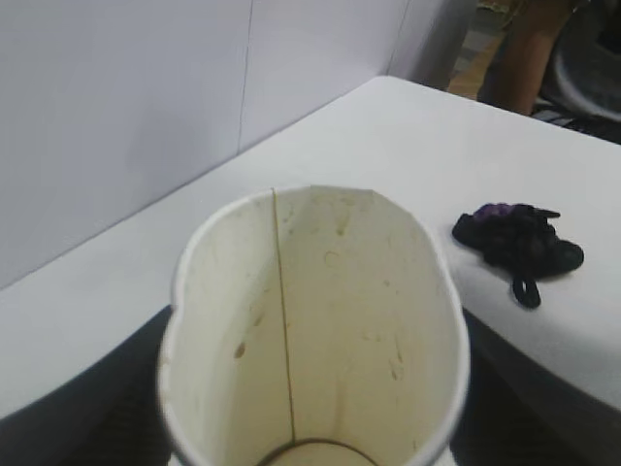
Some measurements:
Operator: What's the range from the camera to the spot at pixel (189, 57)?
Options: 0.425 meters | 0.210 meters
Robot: 0.425 meters
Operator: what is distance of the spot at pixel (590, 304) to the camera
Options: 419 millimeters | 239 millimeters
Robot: 419 millimeters
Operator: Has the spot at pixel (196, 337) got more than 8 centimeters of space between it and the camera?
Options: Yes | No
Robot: Yes
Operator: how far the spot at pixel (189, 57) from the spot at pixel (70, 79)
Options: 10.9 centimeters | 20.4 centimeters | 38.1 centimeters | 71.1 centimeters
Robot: 10.9 centimeters
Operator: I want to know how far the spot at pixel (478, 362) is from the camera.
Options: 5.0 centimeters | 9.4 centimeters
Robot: 9.4 centimeters
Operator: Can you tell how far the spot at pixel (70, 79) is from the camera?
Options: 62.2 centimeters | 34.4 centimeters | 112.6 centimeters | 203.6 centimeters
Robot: 34.4 centimeters
